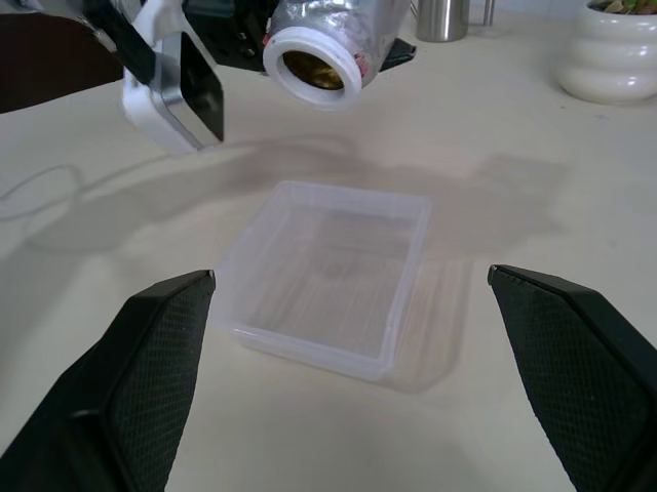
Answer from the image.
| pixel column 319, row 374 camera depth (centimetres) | 22 |
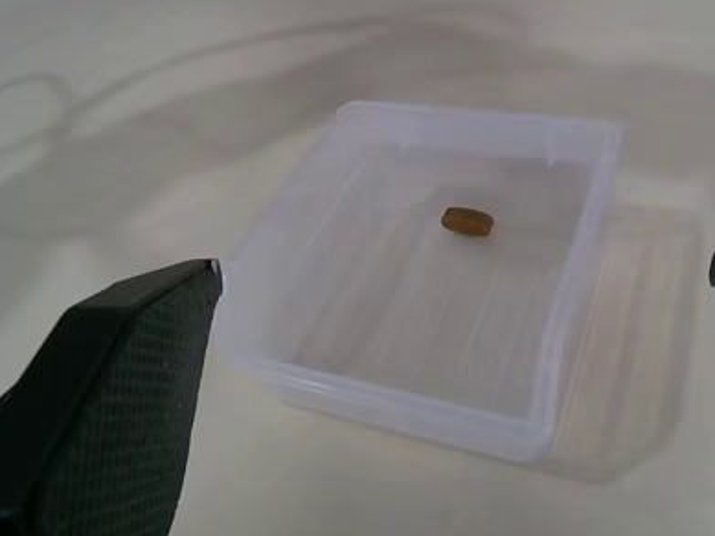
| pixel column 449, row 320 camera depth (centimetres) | 25 |
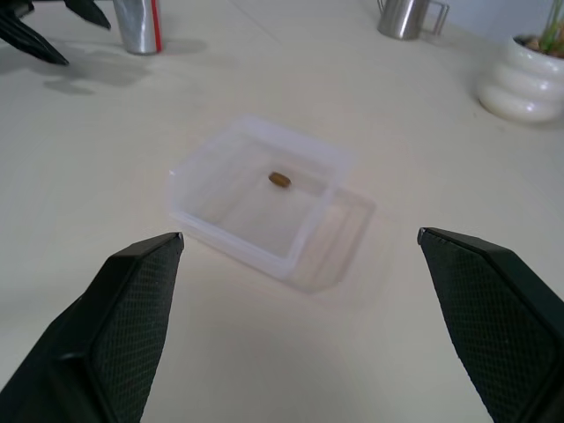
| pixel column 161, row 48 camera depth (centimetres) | 47 |
